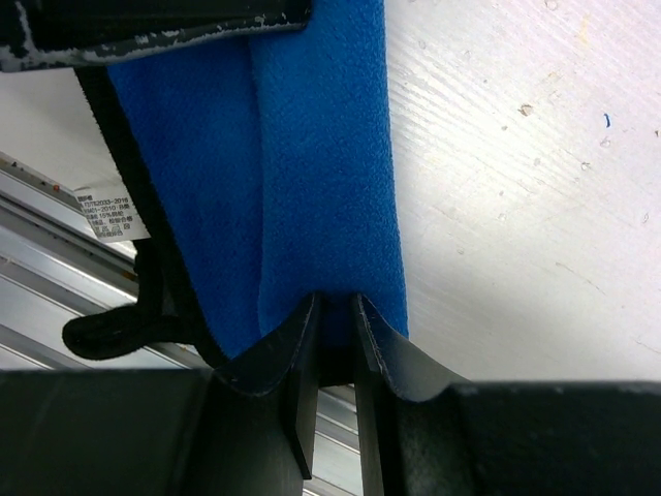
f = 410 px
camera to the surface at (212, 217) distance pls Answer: 14.5 cm.
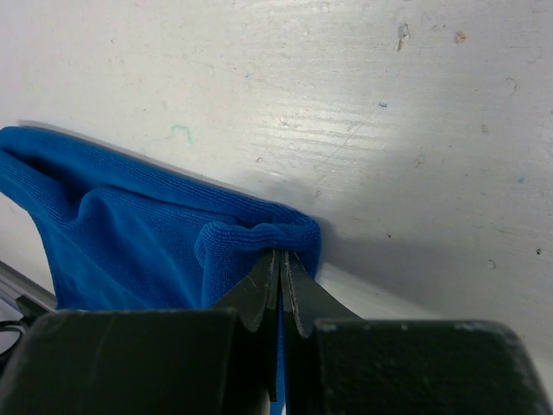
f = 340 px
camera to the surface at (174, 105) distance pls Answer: 15.7 cm.
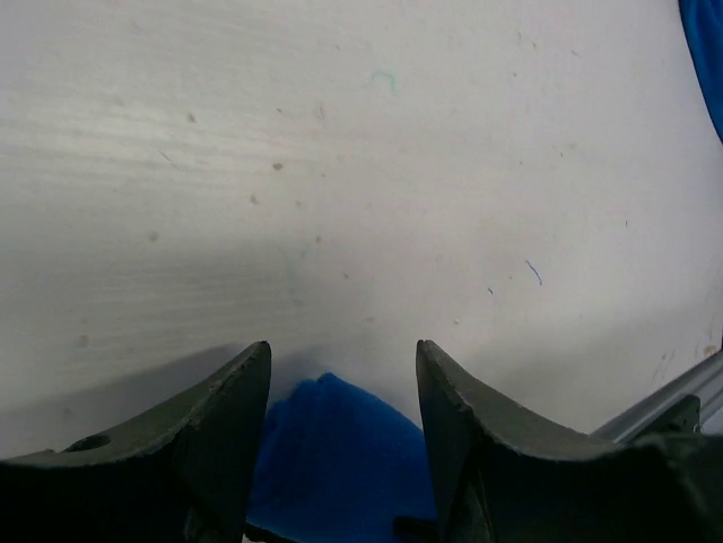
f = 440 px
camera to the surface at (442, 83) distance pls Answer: 21.0 cm.
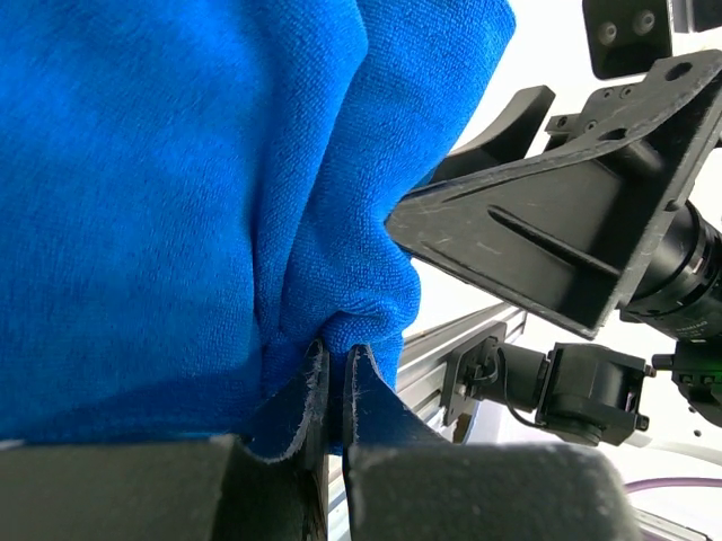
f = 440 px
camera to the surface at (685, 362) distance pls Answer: 23.5 cm.
